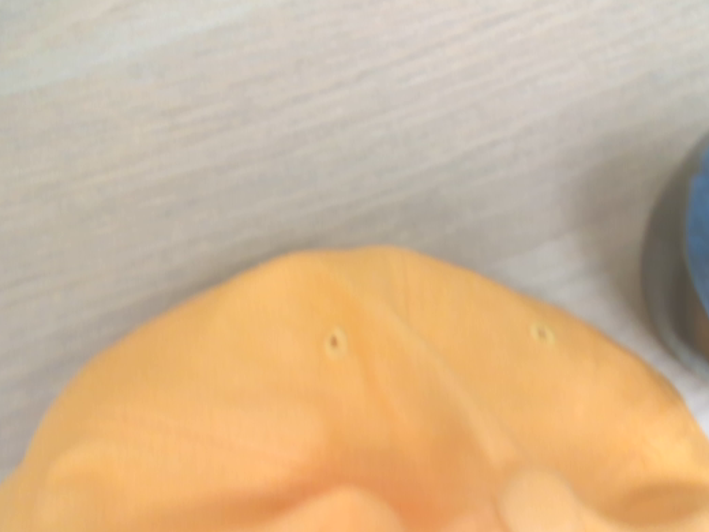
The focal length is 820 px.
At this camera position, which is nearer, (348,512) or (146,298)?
(348,512)

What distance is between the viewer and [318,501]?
0.178 metres

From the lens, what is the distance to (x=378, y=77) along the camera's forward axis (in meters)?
0.253

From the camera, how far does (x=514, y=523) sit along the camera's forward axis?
163mm

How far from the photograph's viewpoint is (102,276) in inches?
9.59

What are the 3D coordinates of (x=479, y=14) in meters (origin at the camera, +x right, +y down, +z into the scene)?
(0.039, -0.078, 0.257)

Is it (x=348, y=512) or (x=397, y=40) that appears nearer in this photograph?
(x=348, y=512)

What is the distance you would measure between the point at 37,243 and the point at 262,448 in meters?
0.100

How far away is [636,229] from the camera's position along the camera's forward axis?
255 mm

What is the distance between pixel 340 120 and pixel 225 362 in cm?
8.9

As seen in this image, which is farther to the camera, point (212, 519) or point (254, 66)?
point (254, 66)

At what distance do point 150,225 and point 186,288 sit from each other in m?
0.021

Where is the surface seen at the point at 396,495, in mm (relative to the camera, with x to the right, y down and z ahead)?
(9, 51, 183)

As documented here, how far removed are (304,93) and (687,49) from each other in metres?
0.121

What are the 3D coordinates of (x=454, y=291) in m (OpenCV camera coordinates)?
(0.026, 0.007, 0.216)

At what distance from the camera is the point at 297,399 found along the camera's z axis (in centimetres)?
19.6

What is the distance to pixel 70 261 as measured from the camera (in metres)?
0.243

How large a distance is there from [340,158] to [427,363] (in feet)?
0.271

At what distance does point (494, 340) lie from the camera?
8.34 inches

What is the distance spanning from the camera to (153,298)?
0.800 feet

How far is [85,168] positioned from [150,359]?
2.86 inches
